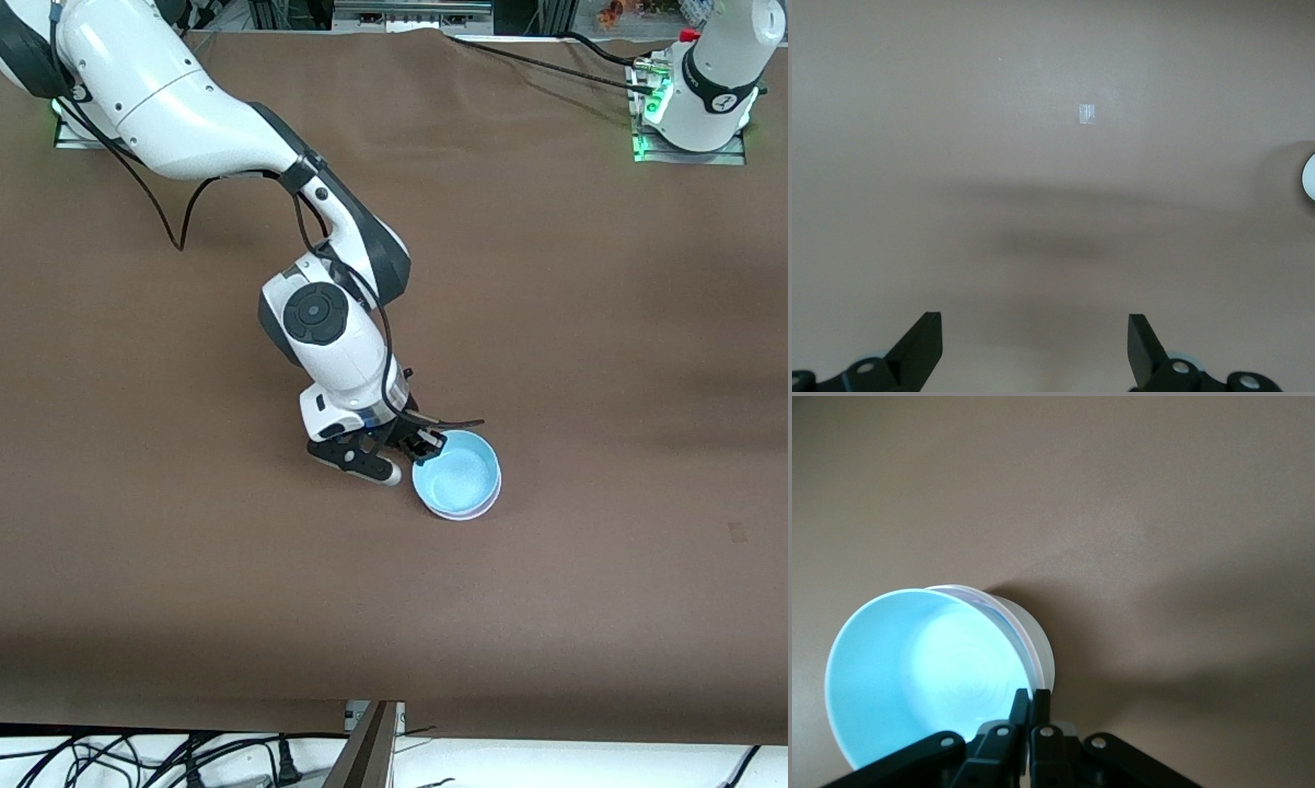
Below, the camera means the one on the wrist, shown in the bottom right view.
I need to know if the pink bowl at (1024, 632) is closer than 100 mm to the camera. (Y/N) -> N
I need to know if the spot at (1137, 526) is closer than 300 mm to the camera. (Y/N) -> Y
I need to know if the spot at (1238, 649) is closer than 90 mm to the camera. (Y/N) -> N
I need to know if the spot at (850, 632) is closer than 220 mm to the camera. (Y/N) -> Y
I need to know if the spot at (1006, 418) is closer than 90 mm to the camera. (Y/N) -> N
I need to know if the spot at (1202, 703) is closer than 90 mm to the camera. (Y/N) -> N
